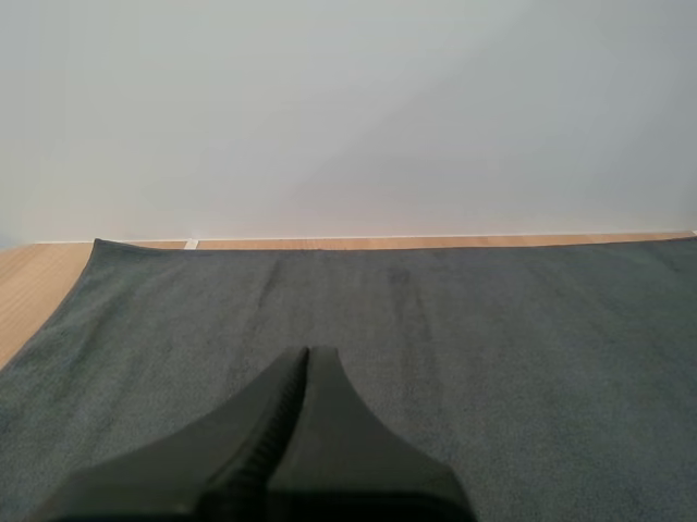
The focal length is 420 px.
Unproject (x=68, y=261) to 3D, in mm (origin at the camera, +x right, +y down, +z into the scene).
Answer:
(-303, 3, 442)

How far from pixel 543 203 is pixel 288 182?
0.29 meters

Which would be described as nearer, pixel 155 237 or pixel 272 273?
pixel 272 273

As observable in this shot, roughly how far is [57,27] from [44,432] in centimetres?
34.3

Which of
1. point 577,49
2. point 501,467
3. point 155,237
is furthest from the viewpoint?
point 155,237

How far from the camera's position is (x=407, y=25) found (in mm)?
388

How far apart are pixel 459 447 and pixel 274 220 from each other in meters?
0.32

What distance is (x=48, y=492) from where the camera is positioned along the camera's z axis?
0.749 ft

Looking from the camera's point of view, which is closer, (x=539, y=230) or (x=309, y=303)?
(x=309, y=303)

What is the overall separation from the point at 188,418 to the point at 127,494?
24.8 centimetres

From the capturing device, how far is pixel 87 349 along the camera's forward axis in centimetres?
32.3

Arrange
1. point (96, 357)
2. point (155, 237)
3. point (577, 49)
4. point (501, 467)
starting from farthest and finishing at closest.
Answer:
point (155, 237), point (577, 49), point (96, 357), point (501, 467)

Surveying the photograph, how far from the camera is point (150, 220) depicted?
0.47m

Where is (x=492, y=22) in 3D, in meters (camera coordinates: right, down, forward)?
(0.127, -0.220, 0.389)

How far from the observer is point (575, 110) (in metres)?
0.43

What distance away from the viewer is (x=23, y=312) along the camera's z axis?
14.43 inches

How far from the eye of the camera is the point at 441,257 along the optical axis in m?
0.46

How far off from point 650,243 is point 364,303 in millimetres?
362

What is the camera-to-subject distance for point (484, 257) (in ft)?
1.51

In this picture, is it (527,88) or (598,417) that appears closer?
(598,417)

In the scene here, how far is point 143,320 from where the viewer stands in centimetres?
35.2

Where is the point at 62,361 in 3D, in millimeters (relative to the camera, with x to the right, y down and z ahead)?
(-218, 77, 312)

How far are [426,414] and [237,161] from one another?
1.042 feet
